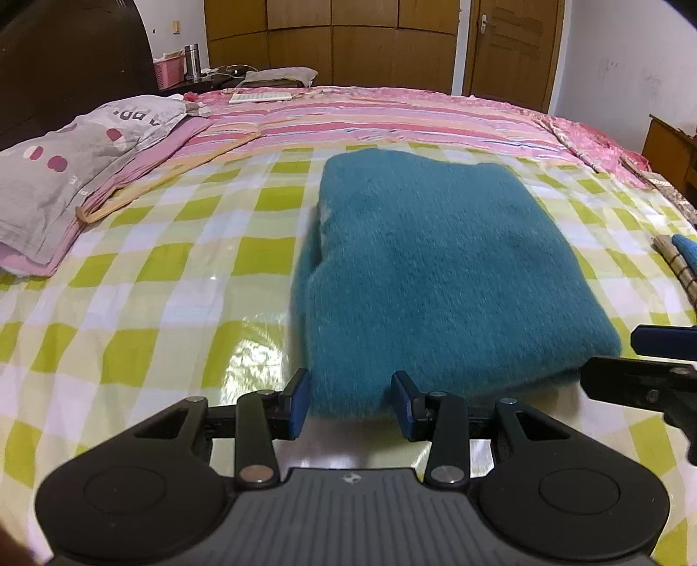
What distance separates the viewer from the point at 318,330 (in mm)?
173

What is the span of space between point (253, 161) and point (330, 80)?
1.814 metres

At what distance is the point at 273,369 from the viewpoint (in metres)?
0.218

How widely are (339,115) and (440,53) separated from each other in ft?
5.446

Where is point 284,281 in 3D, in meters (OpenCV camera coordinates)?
(-0.057, -0.017, 0.273)

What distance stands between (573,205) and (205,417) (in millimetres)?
525

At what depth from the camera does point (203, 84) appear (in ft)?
3.362

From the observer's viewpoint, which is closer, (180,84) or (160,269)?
(160,269)

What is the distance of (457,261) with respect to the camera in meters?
0.203

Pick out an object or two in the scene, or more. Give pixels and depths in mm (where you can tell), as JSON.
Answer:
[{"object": "pink striped quilt", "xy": [392, 117], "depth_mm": 690}, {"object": "grey pillow", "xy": [65, 173]}, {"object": "folded blue-green sweater", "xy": [435, 270], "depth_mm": 201}]

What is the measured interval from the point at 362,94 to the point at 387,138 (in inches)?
20.85

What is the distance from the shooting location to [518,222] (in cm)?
22.1

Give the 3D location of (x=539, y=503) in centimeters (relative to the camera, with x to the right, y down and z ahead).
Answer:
(3.5, 3.8, 4.4)

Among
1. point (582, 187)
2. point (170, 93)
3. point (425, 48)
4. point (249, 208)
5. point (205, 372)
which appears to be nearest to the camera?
point (205, 372)

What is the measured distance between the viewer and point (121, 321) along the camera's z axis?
242 mm

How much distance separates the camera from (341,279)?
19.3 cm

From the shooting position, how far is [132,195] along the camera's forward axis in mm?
410

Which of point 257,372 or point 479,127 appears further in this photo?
point 479,127
